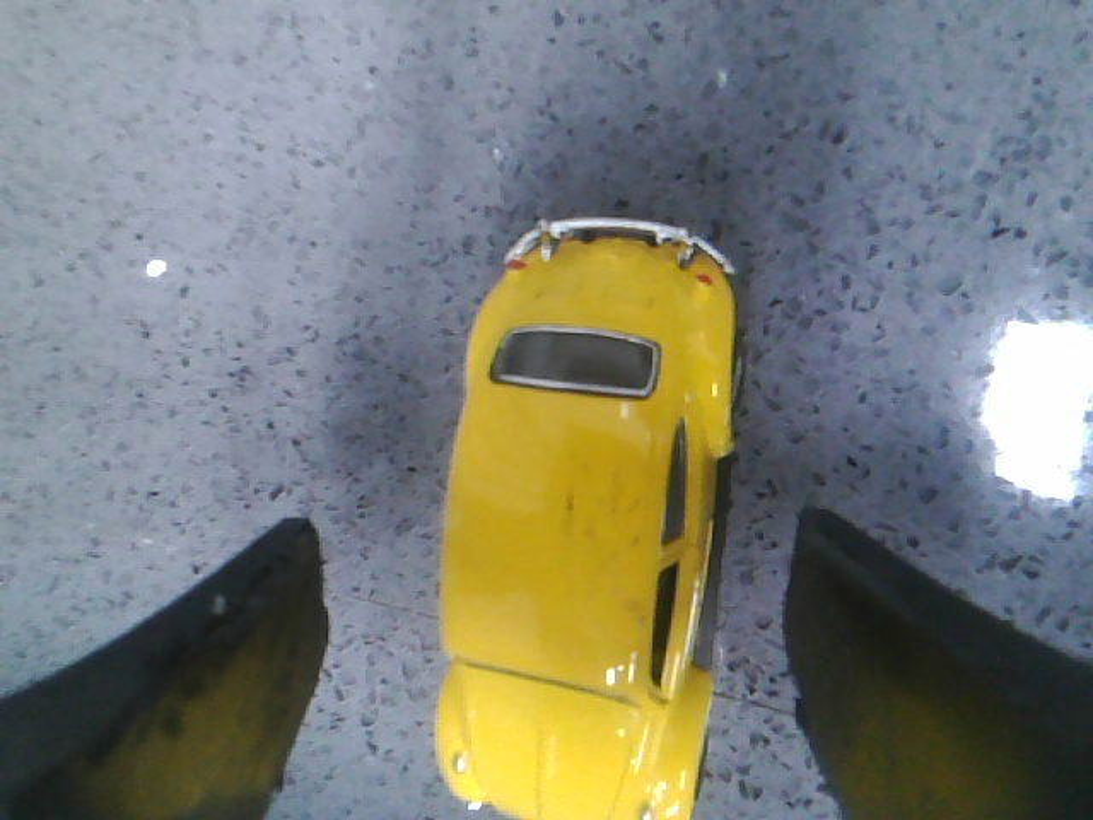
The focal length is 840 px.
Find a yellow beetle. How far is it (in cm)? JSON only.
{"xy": [593, 439], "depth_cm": 12.2}
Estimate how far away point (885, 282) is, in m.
0.142
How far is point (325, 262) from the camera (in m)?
0.174
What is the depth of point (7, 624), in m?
0.208
